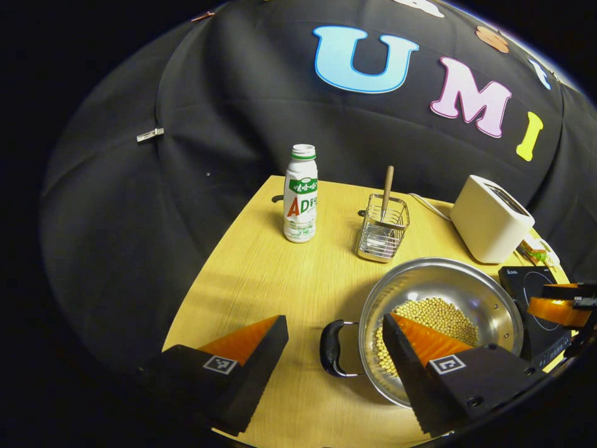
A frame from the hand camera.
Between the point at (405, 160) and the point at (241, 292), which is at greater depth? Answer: point at (405, 160)
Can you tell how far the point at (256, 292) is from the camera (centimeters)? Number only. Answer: 28.6
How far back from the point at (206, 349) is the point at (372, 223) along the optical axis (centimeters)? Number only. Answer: 21.5
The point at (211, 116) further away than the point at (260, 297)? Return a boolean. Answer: true
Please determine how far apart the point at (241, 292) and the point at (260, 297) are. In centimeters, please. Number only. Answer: 3.1
